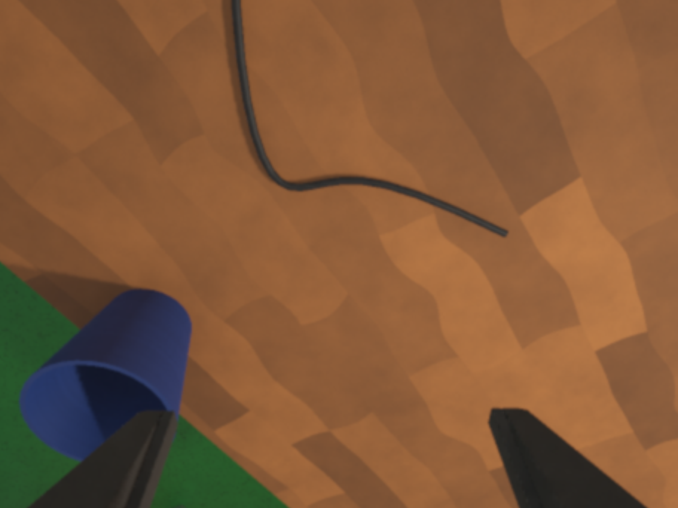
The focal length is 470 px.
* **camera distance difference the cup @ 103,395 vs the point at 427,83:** 5.2 centimetres.
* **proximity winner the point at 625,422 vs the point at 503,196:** The point at 503,196.
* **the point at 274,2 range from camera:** 24.3 centimetres.
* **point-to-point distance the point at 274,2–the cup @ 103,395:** 27.3 centimetres.
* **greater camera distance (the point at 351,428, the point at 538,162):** The point at 351,428.
